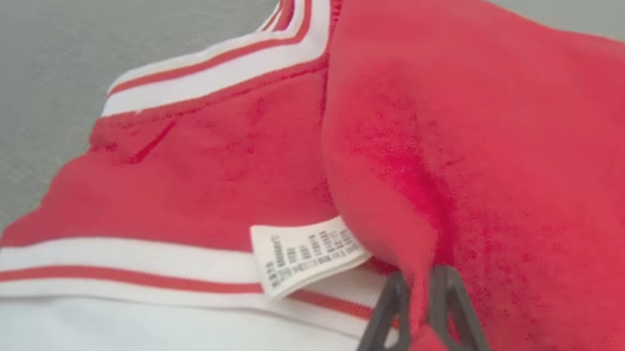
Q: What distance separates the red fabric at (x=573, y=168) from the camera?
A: approx. 108 millimetres
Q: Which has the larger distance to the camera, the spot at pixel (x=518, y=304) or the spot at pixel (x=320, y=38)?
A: the spot at pixel (x=320, y=38)
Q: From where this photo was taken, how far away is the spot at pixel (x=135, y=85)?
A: approx. 185 millimetres
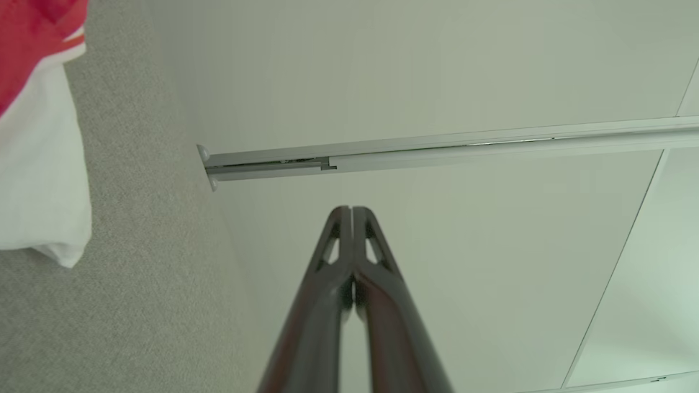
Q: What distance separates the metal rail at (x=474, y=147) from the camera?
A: approx. 747 millimetres
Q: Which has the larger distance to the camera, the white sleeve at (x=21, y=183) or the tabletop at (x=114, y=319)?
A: the tabletop
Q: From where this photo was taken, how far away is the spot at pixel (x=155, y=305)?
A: approx. 268 millimetres
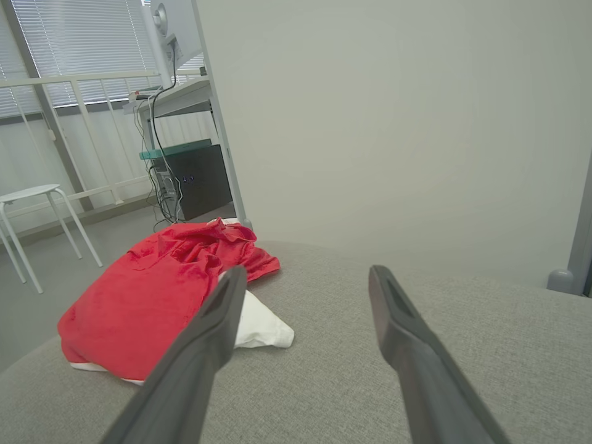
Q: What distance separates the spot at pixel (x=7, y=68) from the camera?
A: approx. 2102 millimetres
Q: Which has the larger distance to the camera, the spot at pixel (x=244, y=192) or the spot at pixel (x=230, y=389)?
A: the spot at pixel (x=244, y=192)
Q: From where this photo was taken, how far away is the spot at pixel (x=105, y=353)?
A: approx. 282 millimetres
